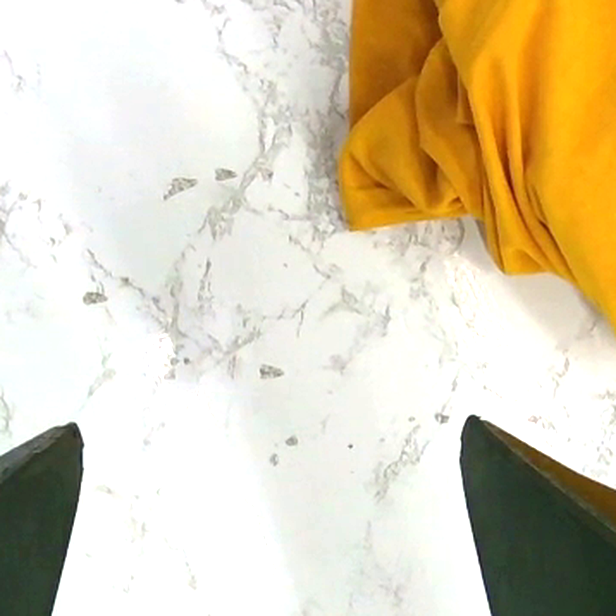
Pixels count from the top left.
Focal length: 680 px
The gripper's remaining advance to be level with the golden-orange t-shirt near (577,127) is 12.9 centimeters.
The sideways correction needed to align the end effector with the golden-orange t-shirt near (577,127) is 10.7 centimeters to the right.
